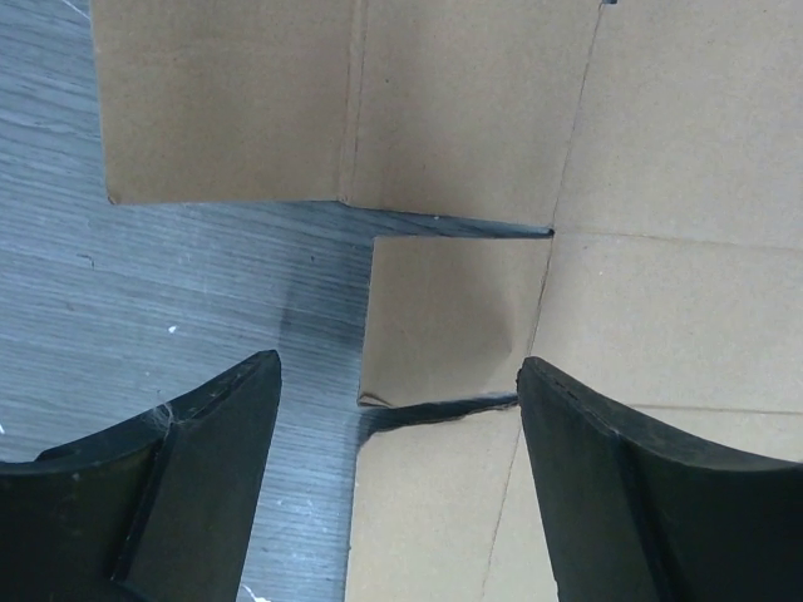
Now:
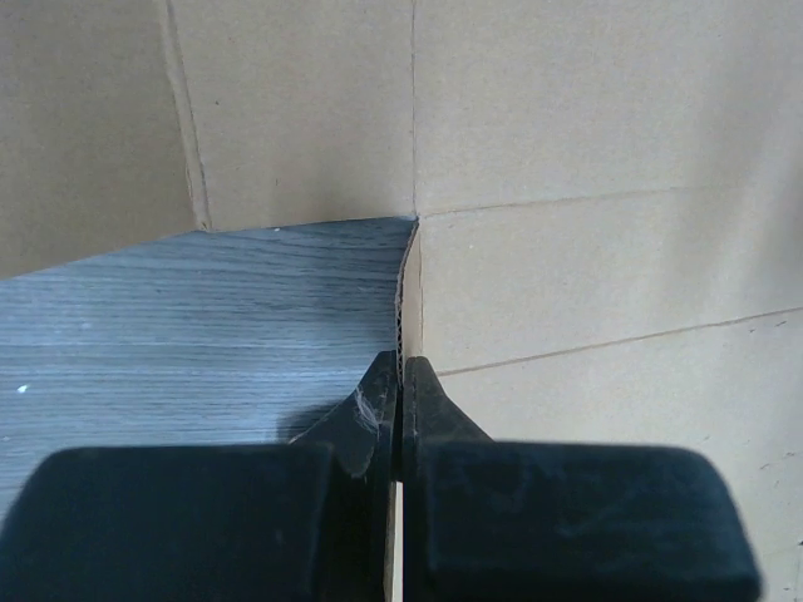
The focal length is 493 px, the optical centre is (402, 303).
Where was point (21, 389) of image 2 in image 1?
[171, 329]
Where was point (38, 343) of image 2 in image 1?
[195, 288]
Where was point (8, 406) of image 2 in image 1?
[154, 343]
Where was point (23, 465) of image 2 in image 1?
[153, 403]
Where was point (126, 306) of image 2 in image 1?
[279, 268]
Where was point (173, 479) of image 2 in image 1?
on the gripper
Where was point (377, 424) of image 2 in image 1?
on the gripper
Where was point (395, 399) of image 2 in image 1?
on the gripper
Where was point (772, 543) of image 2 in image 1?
out of view
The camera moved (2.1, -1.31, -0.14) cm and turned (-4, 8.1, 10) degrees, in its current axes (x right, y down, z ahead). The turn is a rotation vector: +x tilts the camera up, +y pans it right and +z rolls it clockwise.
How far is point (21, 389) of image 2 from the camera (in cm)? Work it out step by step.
In image 1: (171, 329)
Lens distortion: small
With the camera's turn undone = (171, 329) rotated by (4, -8.1, -10) degrees = (87, 345)
Parallax in x = 87 - 21 = 66 px
Pixels from centre = 87 - 402 = -315 px
Depth = (focal length * move right - pixels from centre * move ahead) / parallax = (493 * 2.1 - (-315) * (-0.14)) / 66 = (1035.3 - 44.1) / 66 = 991.2 / 66 = 15.0 cm
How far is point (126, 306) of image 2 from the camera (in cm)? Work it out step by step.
In image 1: (279, 268)
Lens distortion: small
With the camera's turn undone = (279, 268) rotated by (4, -8.1, -10) degrees = (193, 260)
Parallax in x = 193 - 126 = 67 px
Pixels from centre = 193 - 402 = -209 px
Depth = (focal length * move right - pixels from centre * move ahead) / parallax = (493 * 2.1 - (-209) * (-0.14)) / 67 = (1035.3 - 29.26) / 67 = 1006.04 / 67 = 15.0 cm
